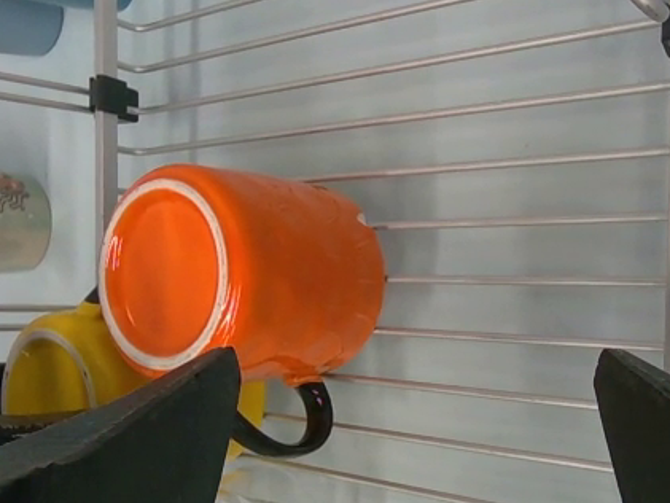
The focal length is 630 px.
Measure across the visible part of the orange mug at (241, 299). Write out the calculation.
Actual span ≈ 11.3 cm
Endpoints: (103, 242), (358, 349)
Apparent span = √((358 − 103)² + (349 − 242)²) = 277 px
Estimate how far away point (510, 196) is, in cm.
29.5
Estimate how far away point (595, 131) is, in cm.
27.5
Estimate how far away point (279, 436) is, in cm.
36.7
